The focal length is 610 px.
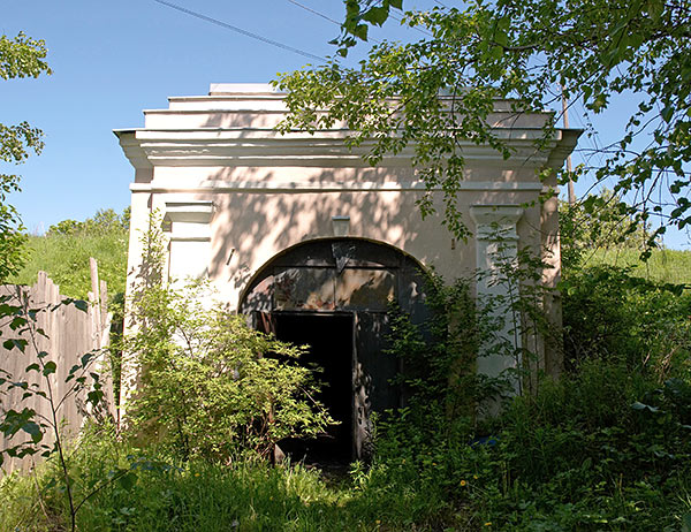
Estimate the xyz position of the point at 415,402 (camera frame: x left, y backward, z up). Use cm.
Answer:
(-80, -702, -157)

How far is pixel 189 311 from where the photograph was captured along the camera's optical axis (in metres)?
7.09

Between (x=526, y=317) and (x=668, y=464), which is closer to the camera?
(x=668, y=464)

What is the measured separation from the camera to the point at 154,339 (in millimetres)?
6758

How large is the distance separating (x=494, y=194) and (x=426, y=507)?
4071 millimetres

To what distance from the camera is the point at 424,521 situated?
5098mm

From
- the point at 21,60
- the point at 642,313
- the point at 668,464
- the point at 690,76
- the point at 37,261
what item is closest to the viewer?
the point at 690,76

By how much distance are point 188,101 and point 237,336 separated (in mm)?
3294

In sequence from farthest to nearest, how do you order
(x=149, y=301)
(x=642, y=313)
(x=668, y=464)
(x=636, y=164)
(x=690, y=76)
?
(x=642, y=313), (x=149, y=301), (x=668, y=464), (x=636, y=164), (x=690, y=76)

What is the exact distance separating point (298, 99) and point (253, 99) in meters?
1.35

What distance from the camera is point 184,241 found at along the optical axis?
7582 mm

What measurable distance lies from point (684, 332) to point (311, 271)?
14.8 feet

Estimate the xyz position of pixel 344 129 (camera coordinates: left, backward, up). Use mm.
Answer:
(7, -7625, 1702)

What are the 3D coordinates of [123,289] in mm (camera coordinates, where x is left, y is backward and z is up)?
(4191, -11555, -446)

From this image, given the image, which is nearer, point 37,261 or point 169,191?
point 169,191

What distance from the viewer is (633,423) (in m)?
5.42

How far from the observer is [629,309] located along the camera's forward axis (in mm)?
9648

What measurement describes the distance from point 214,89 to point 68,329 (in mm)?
4146

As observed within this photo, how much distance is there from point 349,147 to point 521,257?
2.43 m

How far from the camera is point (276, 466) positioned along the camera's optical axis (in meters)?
6.05

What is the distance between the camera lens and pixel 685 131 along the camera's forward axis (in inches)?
167

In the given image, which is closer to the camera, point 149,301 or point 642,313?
point 149,301

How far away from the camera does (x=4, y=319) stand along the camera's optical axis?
517 centimetres
